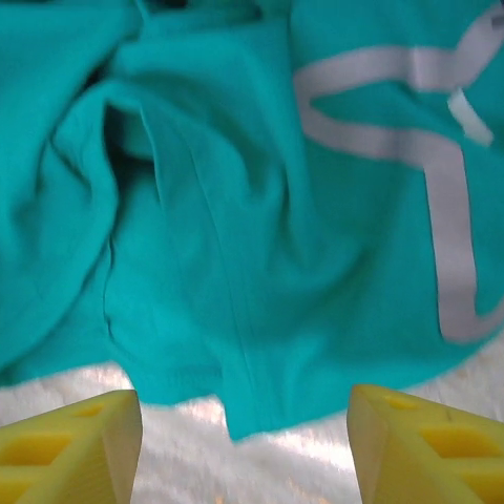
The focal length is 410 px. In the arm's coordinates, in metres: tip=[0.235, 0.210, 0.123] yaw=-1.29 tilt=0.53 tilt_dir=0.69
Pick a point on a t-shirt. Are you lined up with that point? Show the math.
T-shirt: at (249, 273)
Spot straight below the gripper: (278, 355)
Gap right in the picture: about -0.008 m
Gap up in the picture: about 0.030 m
Picture right, in the arm's axes = (cos(yaw), sin(yaw)) = (cos(-1.29), sin(-1.29)) = (0.277, -0.961)
Picture up, in the arm's axes = (-sin(yaw), cos(yaw)) = (0.961, 0.277)
Move = gap right * picture right + gap up * picture up = -0.008 * (0.277, -0.961) + 0.030 * (0.961, 0.277) = (0.027, 0.016) m
Target = tip + move = (0.235, 0.210) + (0.027, 0.016) = (0.262, 0.226) m
Distance to move = sqrt(0.027^2 + 0.016^2) = 0.031 m
Lined up (within 0.02 m)? 0.031 >= 0.02, so no
